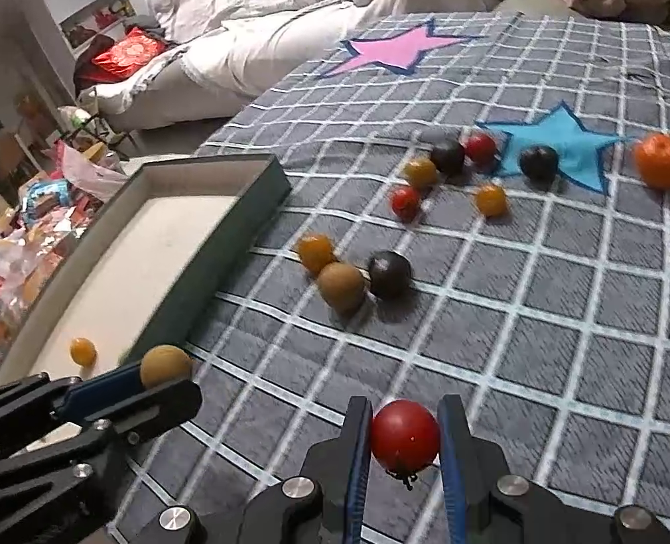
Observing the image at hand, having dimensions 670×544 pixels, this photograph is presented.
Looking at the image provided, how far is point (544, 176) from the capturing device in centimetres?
23.5

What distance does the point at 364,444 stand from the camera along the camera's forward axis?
0.314ft

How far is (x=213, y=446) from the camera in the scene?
201mm

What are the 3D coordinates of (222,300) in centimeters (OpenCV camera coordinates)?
(-7.8, 1.9, 27.3)

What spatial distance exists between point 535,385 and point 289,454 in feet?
0.40

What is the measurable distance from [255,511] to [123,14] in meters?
4.14

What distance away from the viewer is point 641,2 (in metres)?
0.55

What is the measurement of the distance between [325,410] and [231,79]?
157.1 centimetres

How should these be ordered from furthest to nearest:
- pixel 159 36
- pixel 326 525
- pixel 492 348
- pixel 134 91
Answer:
pixel 159 36, pixel 134 91, pixel 492 348, pixel 326 525

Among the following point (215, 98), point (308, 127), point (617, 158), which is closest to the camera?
point (617, 158)

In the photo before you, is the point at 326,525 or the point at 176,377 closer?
the point at 326,525

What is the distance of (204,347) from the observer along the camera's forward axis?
251mm

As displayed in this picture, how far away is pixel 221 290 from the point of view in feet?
0.93

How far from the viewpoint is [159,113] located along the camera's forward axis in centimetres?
202.9

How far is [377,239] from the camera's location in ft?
0.85

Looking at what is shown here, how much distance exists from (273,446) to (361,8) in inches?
49.94

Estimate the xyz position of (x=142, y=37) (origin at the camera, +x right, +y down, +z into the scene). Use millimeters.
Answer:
(-1383, -1612, 2248)

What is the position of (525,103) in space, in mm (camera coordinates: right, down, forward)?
(162, -155, 314)

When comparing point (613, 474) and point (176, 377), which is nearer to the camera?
point (613, 474)

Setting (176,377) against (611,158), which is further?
(611,158)

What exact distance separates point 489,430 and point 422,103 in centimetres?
31.0

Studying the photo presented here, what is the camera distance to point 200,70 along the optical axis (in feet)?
5.05

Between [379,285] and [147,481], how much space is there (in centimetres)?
17.9
